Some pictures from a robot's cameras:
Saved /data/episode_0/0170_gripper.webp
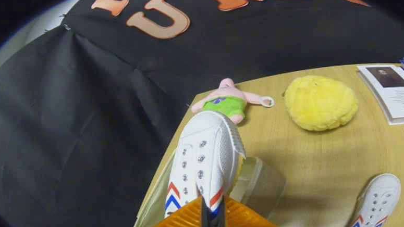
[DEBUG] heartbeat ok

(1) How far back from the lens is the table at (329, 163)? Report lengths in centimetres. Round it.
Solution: 25 centimetres
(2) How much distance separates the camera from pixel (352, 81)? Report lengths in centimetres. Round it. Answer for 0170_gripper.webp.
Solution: 33 centimetres
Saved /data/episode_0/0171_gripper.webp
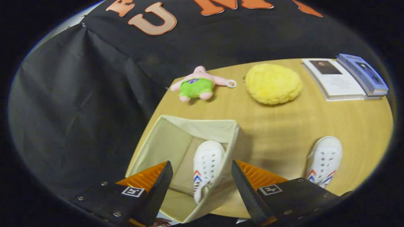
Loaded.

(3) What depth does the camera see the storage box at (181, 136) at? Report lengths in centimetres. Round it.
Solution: 37 centimetres
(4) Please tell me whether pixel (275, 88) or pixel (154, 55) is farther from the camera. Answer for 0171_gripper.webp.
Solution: pixel (154, 55)
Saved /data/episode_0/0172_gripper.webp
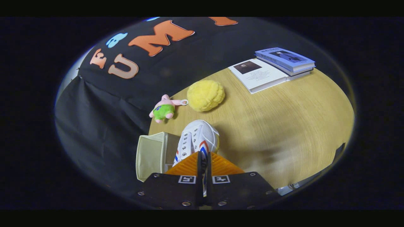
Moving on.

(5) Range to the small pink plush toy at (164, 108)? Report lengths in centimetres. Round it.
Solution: 52 centimetres
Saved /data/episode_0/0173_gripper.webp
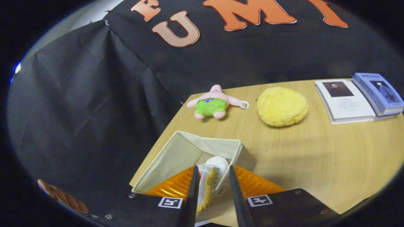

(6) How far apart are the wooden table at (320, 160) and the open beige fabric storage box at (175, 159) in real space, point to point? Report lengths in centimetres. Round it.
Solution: 40 centimetres
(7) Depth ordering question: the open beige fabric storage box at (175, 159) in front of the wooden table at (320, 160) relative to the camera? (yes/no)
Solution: no
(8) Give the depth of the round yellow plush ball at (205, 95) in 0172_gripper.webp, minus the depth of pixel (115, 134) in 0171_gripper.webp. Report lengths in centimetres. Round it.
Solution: -43 centimetres
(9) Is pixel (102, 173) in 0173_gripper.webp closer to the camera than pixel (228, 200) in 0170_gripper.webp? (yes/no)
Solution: no
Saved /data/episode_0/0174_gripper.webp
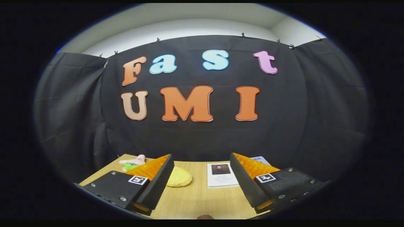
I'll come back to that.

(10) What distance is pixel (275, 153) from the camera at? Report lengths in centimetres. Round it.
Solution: 73 centimetres
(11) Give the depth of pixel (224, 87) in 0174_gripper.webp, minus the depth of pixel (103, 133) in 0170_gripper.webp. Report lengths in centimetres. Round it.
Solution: -14 centimetres
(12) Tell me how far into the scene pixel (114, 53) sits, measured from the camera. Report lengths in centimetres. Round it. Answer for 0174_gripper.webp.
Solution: 67 centimetres
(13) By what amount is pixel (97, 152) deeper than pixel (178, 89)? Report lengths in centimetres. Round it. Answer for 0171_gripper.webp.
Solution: 10 centimetres
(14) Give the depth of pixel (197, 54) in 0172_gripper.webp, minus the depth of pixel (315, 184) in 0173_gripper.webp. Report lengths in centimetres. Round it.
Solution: 31 centimetres
